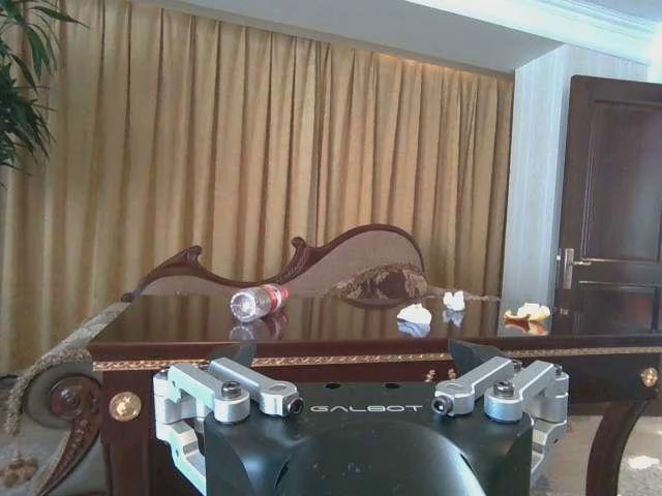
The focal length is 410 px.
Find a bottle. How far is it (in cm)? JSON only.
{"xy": [251, 304], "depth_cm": 76.9}
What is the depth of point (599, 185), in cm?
239.2
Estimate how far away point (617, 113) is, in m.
2.386
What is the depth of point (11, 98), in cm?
176.8
